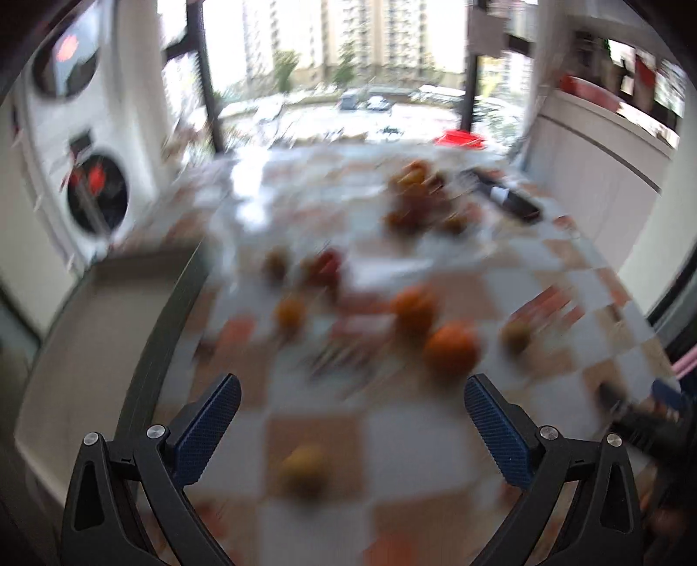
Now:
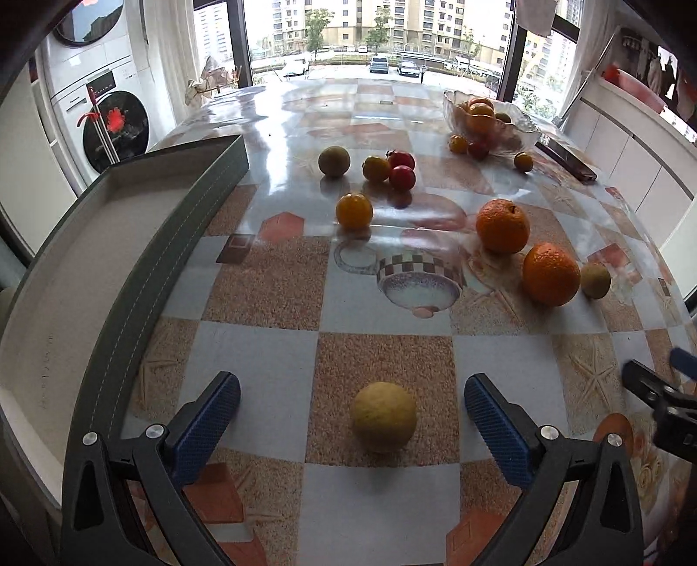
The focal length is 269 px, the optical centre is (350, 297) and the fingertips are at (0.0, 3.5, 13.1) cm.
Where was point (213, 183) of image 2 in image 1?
[183, 292]
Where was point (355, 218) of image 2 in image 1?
[291, 319]
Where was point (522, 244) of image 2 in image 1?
[430, 325]
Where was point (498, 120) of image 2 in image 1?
[429, 187]
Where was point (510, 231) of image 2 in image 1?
[415, 319]
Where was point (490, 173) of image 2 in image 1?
[422, 243]
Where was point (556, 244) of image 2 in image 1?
[473, 312]
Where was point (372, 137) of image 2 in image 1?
[314, 225]
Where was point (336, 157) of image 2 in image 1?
[275, 263]
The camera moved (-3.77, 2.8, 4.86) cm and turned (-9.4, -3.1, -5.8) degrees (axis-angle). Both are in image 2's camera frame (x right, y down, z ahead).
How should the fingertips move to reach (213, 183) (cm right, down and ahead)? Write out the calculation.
Match in image 1: (183, 292)
Lens distortion: too large to triangulate
Estimated depth: about 16.1 cm
Right of the camera: about -9.8 cm
Down from the camera: about -8.1 cm
From the fingertips = (right, down, depth) - fingertips = (-9.8, -8.1, 16.1) - (0.0, 3.5, 13.1) = (-9.8, -11.6, 3.0) cm
Would the fingertips close on that exact spot? no
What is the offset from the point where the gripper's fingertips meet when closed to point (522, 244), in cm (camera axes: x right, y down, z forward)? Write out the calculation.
Match in image 1: (430, 325)
Lens distortion: too large to triangulate
Estimated depth: about 14.4 cm
Right of the camera: about 11.0 cm
Down from the camera: about -3.4 cm
From the fingertips = (right, down, depth) - fingertips = (11.0, -3.4, 14.4) - (0.0, 3.5, 13.1) = (11.0, -6.9, 1.3) cm
Would the fingertips close on that exact spot? no
